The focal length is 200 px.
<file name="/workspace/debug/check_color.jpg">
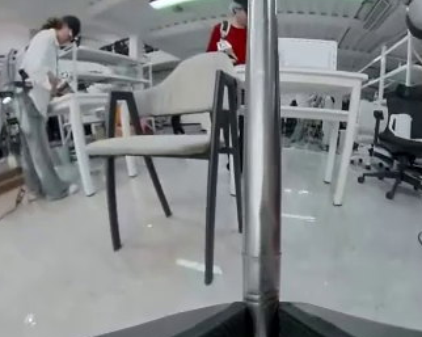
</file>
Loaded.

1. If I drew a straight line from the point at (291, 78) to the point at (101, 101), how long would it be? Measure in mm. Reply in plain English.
The distance separating the point at (291, 78) and the point at (101, 101) is roughly 1409 mm.
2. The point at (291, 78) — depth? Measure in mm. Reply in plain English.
The point at (291, 78) appears at a camera distance of 1001 mm.
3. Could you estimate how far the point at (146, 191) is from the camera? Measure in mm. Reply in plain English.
The point at (146, 191) appears at a camera distance of 1505 mm.
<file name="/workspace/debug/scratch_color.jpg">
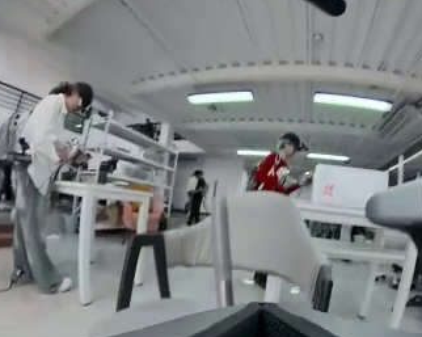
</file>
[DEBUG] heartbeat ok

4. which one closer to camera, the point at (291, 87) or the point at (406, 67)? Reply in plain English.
Of the point at (291, 87) and the point at (406, 67), the camera is closer to the point at (406, 67).
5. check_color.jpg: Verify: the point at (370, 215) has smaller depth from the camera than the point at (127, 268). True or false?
False.
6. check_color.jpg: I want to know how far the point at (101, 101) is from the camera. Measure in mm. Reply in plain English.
From the lens, the point at (101, 101) is about 1564 mm away.
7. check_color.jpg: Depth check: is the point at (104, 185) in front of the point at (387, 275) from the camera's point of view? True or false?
False.
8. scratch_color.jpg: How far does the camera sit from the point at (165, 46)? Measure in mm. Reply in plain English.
The z-distance from the camera to the point at (165, 46) is 2920 mm.
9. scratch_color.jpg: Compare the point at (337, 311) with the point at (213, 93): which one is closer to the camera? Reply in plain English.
For the point at (337, 311) versus the point at (213, 93), closer to the camera is the point at (337, 311).
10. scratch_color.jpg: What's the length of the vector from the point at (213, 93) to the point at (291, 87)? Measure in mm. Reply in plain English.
distance from the point at (213, 93) to the point at (291, 87) is roughly 1374 mm
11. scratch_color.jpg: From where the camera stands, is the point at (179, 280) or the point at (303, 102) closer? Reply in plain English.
Between the point at (303, 102) and the point at (179, 280), the nearer to the camera turns out to be the point at (179, 280).
